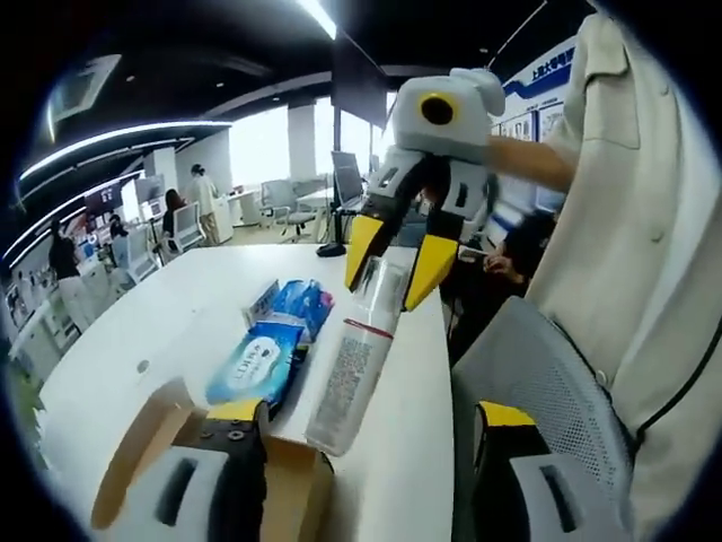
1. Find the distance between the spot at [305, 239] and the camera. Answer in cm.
286.9 cm.
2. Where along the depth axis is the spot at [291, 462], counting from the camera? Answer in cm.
18.3 cm.
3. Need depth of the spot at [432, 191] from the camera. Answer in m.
0.183 m.
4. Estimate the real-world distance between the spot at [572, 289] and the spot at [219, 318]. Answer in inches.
25.4 in.
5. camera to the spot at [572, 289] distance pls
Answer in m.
0.201 m.
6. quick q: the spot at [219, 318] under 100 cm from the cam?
Yes.
